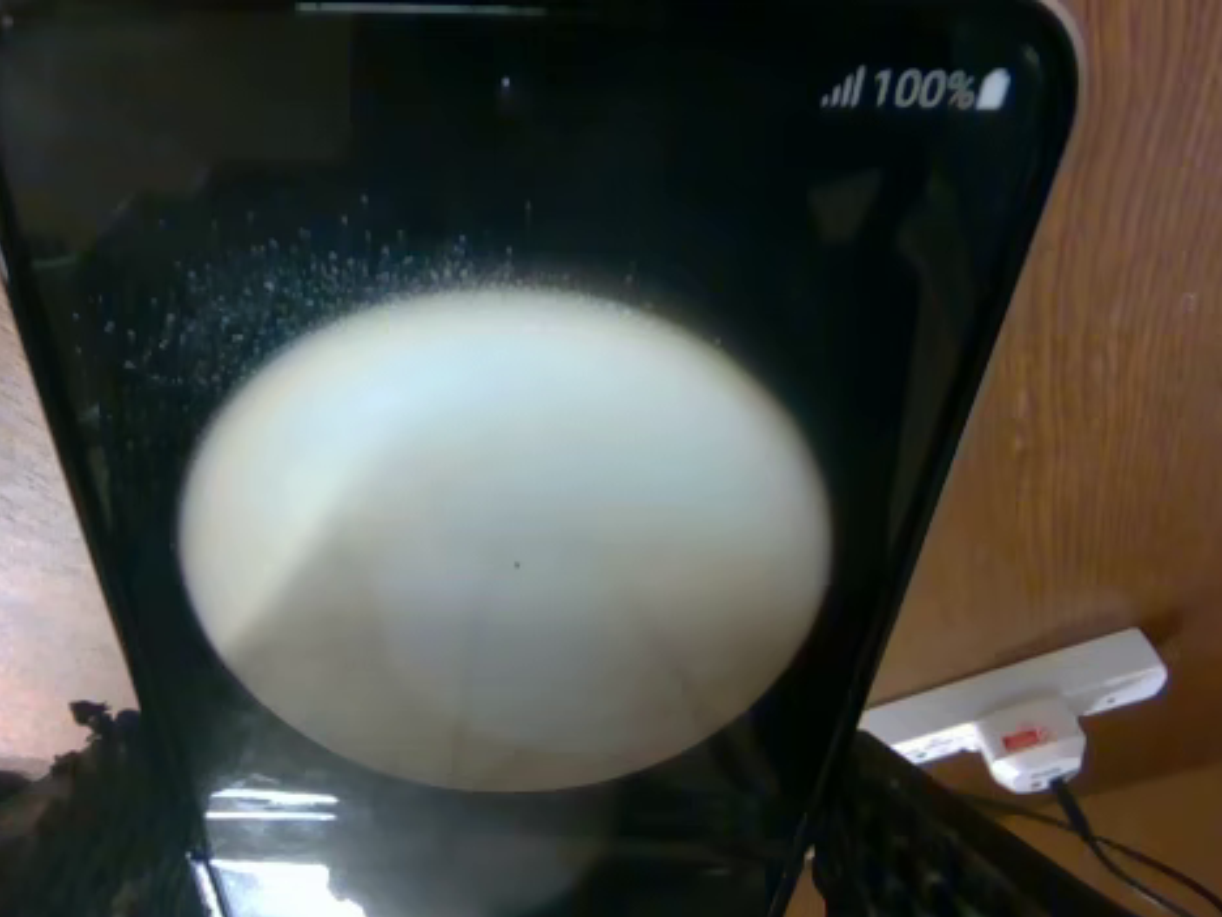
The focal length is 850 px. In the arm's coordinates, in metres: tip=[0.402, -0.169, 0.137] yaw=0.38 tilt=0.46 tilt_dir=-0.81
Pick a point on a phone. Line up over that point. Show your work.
Phone: at (755, 171)
Going straight down, the gripper lands at: (507, 772)
Gap right in the image ≈ 0.019 m
Gap up in the image ≈ 0.064 m
Image right, in the arm's axes = (cos(yaw), sin(yaw)) = (cos(0.38), sin(0.38)) = (0.929, 0.371)
Image up, in the arm's axes = (-sin(yaw), cos(yaw)) = (-0.371, 0.929)
Move = gap right * image right + gap up * image up = 0.019 * (0.929, 0.371) + 0.064 * (-0.371, 0.929) = (-0.006, 0.067) m
New position = tip + move = (0.402, -0.169) + (-0.006, 0.067) = (0.396, -0.102) m
Length of the move = sqrt((-0.006)^2 + 0.067^2) = 0.067 m
Lined up already (within 0.02 m)? 0.067 >= 0.02, so no
